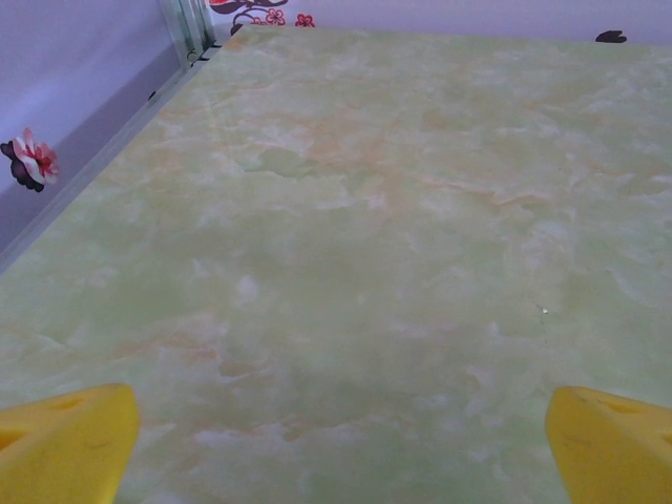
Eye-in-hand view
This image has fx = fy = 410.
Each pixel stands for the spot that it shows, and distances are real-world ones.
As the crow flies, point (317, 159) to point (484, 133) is one hundred thirteen millimetres.
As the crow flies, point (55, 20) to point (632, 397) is four hundred twenty millimetres.
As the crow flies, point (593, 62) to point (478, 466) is three hundred thirty-five millimetres.
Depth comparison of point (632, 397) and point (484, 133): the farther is point (484, 133).
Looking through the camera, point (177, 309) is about one hundred ninety-six millimetres away.
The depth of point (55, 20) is three hundred three millimetres.
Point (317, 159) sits two hundred sixty-six millimetres from the camera.
